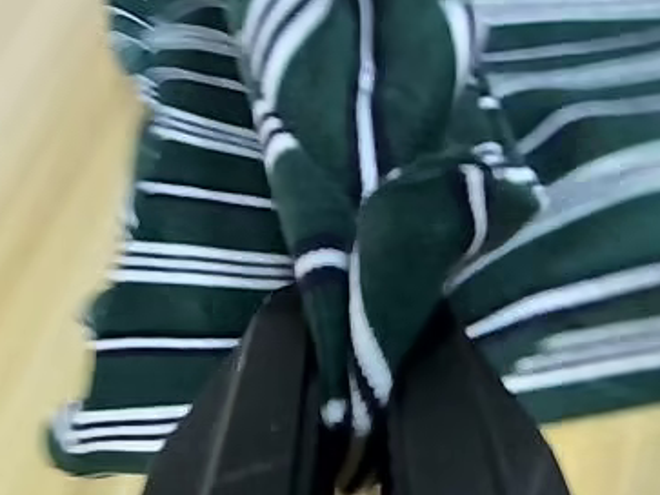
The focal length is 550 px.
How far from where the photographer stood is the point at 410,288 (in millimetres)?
70

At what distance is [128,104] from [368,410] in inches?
7.69

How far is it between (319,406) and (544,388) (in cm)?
6.1

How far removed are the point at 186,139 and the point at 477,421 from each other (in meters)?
0.13

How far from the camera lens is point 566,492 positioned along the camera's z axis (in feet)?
0.19

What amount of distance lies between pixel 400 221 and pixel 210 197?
96 millimetres

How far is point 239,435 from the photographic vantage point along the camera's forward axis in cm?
6.1

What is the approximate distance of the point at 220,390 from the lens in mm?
65

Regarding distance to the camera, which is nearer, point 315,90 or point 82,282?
point 315,90

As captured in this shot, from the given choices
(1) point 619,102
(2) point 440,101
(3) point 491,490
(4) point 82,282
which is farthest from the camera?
(4) point 82,282

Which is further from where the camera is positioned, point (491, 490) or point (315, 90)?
point (315, 90)

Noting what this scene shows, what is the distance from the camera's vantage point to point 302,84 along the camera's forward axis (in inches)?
3.60

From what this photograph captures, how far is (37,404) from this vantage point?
0.18 metres

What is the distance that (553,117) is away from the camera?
0.13 metres

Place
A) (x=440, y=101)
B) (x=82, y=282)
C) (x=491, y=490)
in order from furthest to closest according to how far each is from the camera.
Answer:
(x=82, y=282), (x=440, y=101), (x=491, y=490)

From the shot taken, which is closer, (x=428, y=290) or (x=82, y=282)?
(x=428, y=290)

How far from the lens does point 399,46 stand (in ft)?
0.28

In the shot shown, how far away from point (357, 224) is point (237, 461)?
3.3 cm

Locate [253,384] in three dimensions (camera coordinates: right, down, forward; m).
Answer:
(-0.009, 0.016, 0.065)

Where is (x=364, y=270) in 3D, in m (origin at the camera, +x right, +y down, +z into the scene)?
(0.004, 0.003, 0.070)

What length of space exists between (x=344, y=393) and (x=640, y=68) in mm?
118

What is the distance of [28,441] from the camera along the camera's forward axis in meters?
0.17

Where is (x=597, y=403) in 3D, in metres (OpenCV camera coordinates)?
(0.052, 0.030, 0.106)
